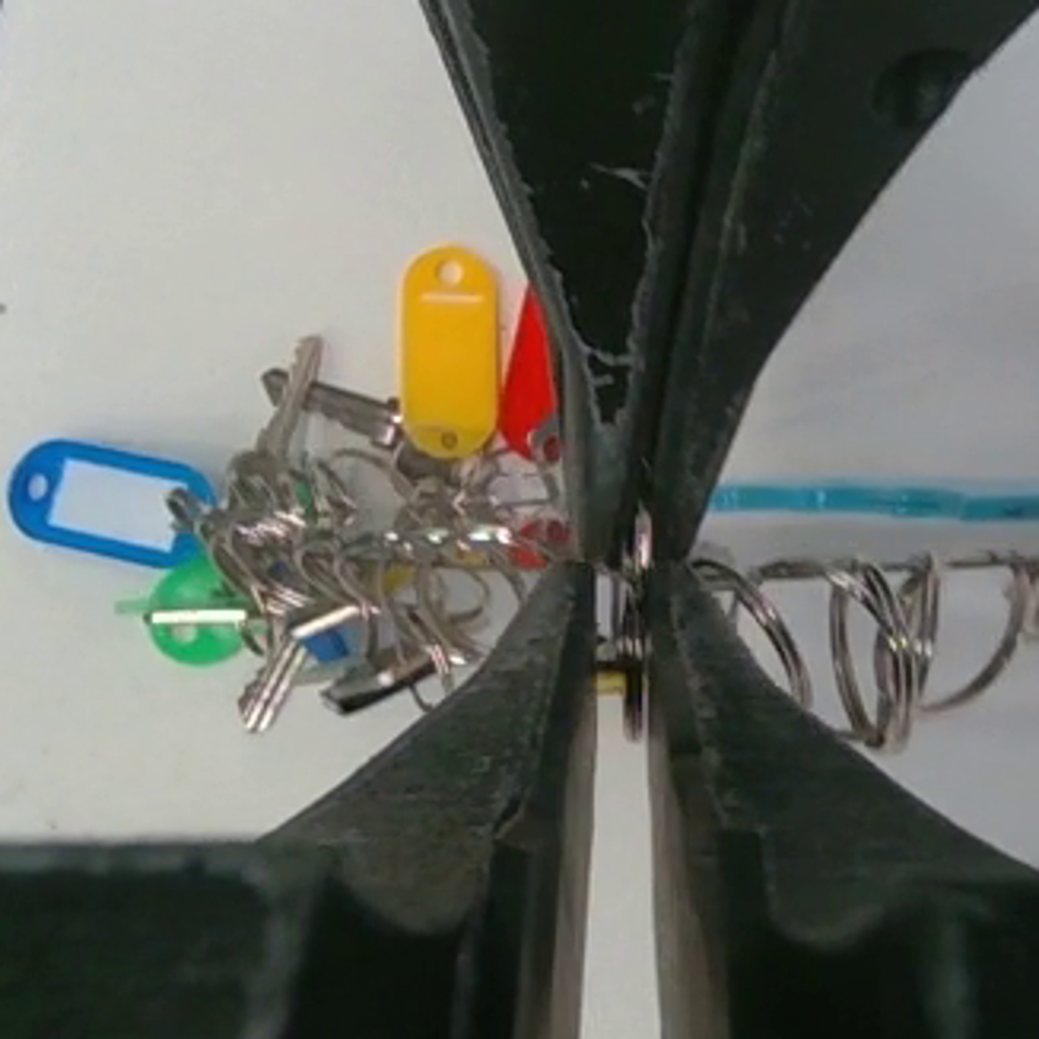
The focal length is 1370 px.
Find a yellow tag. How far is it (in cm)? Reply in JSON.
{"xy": [452, 341], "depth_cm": 31.6}
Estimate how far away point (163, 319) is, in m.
0.304
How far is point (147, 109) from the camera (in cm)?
30.6
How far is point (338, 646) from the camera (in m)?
0.304
